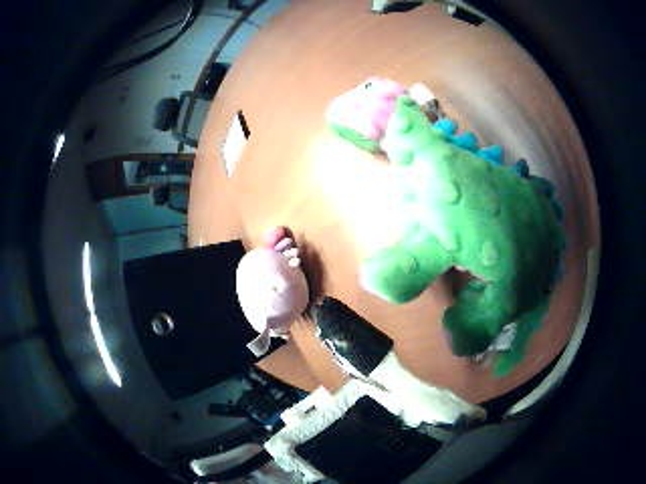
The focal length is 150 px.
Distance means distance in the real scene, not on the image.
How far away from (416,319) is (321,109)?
10.96 inches

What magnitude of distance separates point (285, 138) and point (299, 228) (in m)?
0.150

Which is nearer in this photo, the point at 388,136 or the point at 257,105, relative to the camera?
the point at 388,136

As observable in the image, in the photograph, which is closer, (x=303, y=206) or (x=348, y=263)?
(x=348, y=263)

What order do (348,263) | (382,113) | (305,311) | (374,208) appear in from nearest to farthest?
(382,113) → (374,208) → (348,263) → (305,311)

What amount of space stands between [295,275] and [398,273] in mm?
125

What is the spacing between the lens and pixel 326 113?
0.163 meters

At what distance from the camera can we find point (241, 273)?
0.592ft

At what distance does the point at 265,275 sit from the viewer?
0.161 m

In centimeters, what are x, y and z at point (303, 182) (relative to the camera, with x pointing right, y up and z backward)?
(-2.5, 7.6, -20.1)

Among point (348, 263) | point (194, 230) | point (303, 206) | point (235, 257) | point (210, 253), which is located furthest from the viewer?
point (194, 230)

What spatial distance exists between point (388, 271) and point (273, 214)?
0.720 ft

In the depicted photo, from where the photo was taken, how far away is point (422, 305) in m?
0.127

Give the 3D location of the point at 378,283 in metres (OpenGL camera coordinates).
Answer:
(0.033, -0.027, -0.084)

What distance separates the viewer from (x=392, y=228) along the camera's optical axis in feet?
0.456

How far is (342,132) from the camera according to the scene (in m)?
0.109

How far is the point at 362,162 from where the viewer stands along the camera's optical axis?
0.147 m

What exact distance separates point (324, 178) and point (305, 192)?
0.034m

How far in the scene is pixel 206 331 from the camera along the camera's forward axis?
0.203m

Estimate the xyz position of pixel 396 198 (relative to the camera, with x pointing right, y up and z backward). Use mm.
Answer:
(71, 37, -133)

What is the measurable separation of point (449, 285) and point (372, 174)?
0.131 meters

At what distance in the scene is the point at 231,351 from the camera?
0.213m
